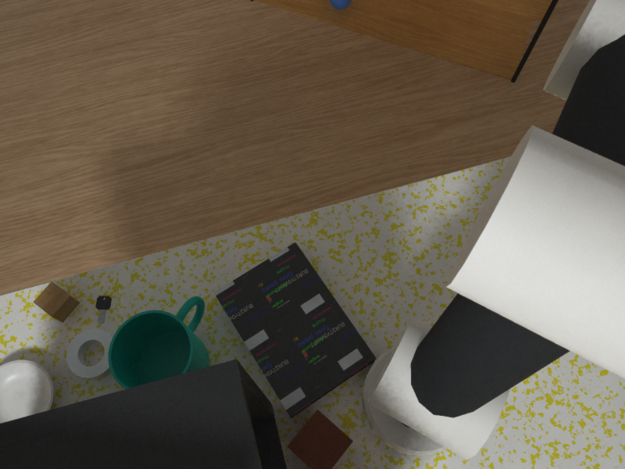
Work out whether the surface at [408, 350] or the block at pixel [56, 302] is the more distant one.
That would be the block at pixel [56, 302].

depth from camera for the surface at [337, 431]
61.6cm or so.

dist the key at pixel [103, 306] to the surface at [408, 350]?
~41.1cm

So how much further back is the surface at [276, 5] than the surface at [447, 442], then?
The surface at [276, 5] sits 119.1cm further back.

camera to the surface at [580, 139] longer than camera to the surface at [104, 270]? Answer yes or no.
no

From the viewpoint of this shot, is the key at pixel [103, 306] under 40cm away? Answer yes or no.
no

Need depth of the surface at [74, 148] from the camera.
The surface at [74, 148] sits about 153.1cm away.

